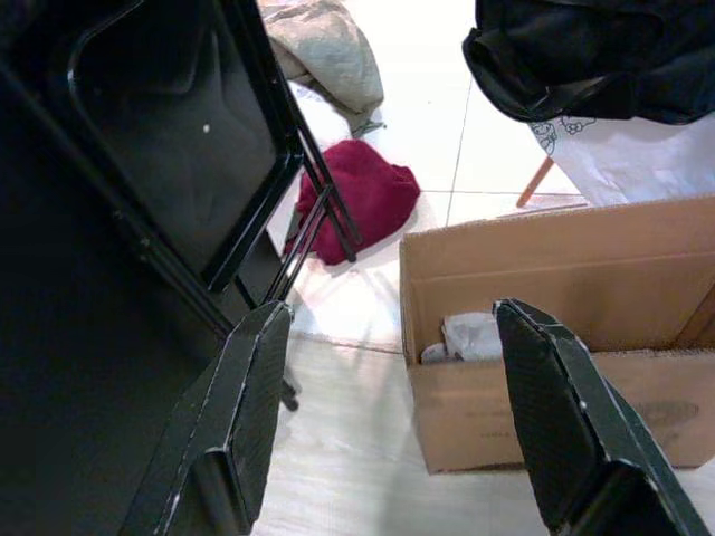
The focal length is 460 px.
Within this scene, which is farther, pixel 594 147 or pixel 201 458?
pixel 594 147

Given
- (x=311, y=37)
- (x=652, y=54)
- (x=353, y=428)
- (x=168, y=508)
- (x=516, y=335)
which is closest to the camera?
(x=168, y=508)

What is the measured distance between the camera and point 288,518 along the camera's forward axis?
0.731 metres

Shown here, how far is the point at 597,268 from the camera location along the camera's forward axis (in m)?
0.590

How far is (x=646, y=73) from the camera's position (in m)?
0.589

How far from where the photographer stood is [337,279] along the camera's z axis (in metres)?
1.062

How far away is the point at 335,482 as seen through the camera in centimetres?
75.6

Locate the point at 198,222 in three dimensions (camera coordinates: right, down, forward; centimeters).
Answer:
(-22.0, -5.8, 60.6)

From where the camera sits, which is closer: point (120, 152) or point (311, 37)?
point (120, 152)

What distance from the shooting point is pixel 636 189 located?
2.573 ft

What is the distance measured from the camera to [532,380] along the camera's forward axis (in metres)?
0.091

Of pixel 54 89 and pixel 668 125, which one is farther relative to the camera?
pixel 668 125

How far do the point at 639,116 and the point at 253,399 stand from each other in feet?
2.391

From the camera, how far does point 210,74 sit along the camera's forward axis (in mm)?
595

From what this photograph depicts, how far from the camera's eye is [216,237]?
0.653 metres

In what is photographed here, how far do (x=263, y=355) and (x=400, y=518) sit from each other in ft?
2.399

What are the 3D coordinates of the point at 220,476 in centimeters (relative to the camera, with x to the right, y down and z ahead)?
(-2.1, 3.1, 6.8)

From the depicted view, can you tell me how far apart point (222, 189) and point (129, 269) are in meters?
0.180

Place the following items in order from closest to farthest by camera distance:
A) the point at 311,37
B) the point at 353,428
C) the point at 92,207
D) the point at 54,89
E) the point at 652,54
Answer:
the point at 54,89, the point at 92,207, the point at 652,54, the point at 353,428, the point at 311,37

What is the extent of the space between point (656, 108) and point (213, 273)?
65.5 centimetres

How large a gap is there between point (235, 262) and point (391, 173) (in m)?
0.543

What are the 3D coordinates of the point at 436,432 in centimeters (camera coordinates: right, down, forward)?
(9.7, 21.9, 59.6)

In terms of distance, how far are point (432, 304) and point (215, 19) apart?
19.00 inches
